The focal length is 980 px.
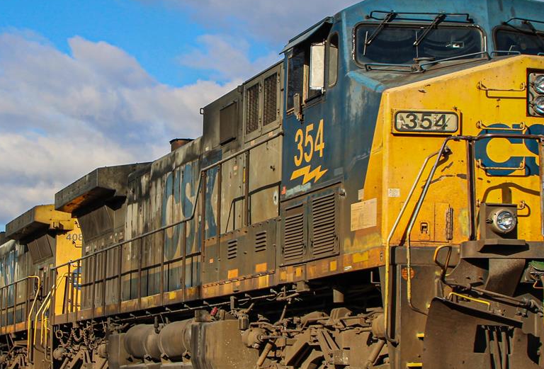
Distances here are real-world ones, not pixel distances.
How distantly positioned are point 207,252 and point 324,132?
136 inches

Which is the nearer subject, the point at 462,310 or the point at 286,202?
the point at 462,310

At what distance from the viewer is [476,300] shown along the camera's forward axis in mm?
8069

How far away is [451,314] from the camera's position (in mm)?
7979

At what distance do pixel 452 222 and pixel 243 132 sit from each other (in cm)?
429

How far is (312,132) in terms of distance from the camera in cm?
1029

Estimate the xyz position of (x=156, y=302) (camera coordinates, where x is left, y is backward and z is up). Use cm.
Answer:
(169, -1433, -173)

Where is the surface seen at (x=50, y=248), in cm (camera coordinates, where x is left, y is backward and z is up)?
(477, -2103, -137)

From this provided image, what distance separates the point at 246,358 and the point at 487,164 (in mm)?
4190

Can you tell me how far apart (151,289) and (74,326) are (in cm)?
436

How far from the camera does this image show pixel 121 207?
17274 millimetres

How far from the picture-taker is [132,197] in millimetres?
16739

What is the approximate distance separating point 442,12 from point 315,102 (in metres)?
1.58

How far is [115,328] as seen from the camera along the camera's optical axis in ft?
53.2

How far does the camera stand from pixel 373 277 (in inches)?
352

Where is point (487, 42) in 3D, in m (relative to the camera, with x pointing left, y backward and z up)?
(-2.05, -9.45, 1.35)

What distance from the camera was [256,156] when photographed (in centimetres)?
1184

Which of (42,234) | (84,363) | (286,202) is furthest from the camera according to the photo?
(42,234)

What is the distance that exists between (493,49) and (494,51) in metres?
0.02

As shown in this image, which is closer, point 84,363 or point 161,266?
point 161,266

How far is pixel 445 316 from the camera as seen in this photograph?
7.96 metres

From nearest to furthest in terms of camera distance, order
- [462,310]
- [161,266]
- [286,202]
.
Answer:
[462,310]
[286,202]
[161,266]

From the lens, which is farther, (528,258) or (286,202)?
(286,202)
